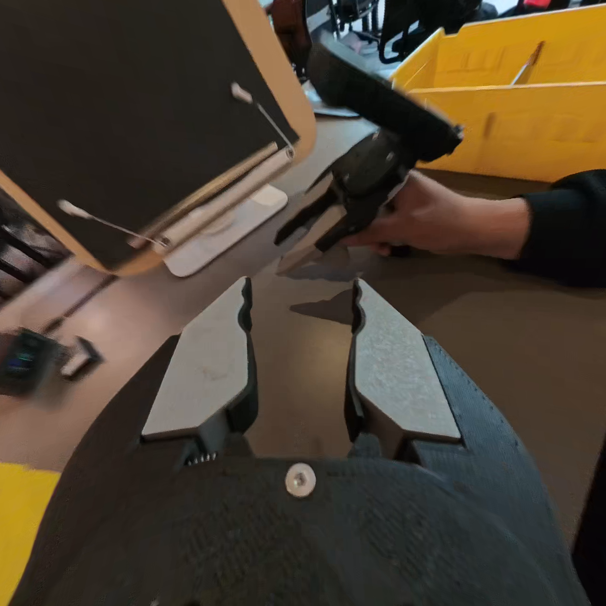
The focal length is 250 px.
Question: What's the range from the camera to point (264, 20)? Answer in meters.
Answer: It's 0.307 meters away.

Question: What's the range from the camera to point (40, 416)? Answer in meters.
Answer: It's 0.310 meters away.

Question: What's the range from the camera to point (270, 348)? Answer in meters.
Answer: It's 0.282 meters away.

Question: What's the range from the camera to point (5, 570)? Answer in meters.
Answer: It's 0.148 meters away.

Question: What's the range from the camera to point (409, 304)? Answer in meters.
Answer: It's 0.267 meters away.

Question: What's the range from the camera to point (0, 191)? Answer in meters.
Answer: It's 1.161 meters away.

